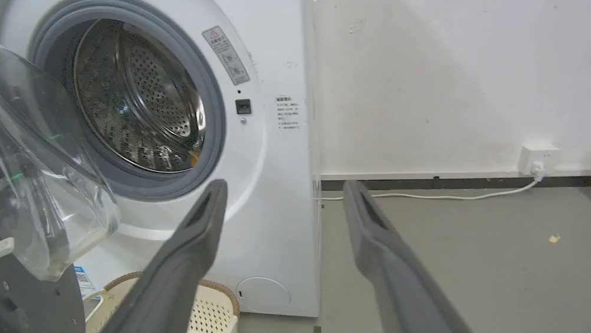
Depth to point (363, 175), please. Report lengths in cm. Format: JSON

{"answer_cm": 105.4}

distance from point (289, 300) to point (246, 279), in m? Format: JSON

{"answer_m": 0.104}

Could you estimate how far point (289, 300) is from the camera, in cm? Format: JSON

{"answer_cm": 59.8}

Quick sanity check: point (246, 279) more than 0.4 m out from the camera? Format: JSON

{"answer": true}

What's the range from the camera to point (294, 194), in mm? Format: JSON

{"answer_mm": 473}

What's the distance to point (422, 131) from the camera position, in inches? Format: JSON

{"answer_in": 38.3}

